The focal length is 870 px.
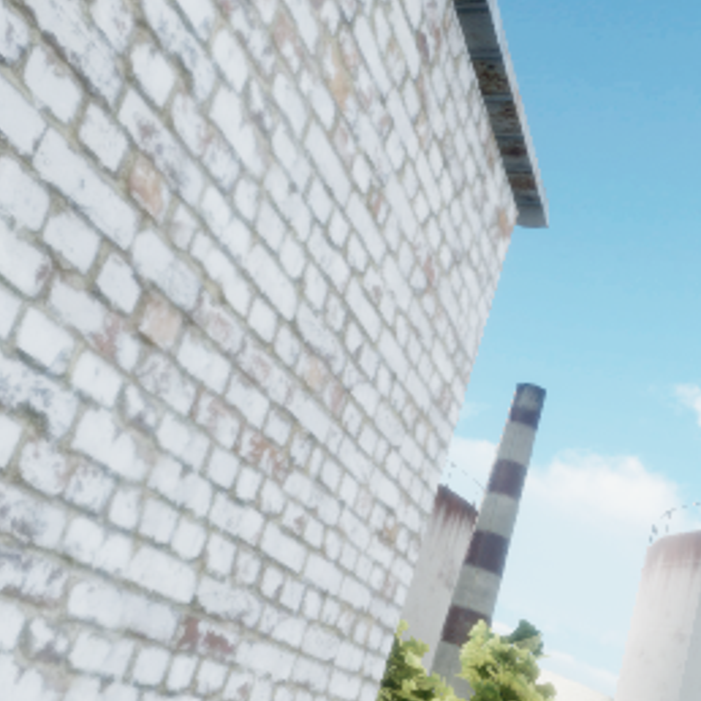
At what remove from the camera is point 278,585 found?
21.2ft

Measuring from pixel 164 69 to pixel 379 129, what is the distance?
2.75 m

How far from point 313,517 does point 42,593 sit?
302 cm

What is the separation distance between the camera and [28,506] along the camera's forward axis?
392cm

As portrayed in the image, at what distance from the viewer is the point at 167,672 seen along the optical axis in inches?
207

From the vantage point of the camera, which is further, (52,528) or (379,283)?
(379,283)

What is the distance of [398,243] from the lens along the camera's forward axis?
298 inches

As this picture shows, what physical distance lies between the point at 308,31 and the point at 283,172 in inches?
36.3

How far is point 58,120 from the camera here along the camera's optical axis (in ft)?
12.3

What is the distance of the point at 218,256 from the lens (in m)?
5.10

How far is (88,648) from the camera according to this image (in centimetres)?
450

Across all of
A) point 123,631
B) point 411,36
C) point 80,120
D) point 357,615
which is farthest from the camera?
point 357,615

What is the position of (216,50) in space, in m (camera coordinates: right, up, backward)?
(-0.78, 1.67, -4.78)

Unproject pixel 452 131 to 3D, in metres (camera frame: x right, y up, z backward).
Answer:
(0.85, 2.02, -8.34)

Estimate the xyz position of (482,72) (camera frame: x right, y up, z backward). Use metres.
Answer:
(1.15, 2.63, -8.60)

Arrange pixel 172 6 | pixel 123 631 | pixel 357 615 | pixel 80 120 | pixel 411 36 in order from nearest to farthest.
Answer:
pixel 80 120 < pixel 172 6 < pixel 123 631 < pixel 411 36 < pixel 357 615

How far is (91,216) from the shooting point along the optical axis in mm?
4039

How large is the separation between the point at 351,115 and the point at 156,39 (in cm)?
233

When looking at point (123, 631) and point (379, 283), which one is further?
point (379, 283)

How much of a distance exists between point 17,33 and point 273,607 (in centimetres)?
447

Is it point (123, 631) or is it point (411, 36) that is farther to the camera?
point (411, 36)

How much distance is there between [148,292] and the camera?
453 cm

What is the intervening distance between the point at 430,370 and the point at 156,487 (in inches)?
173
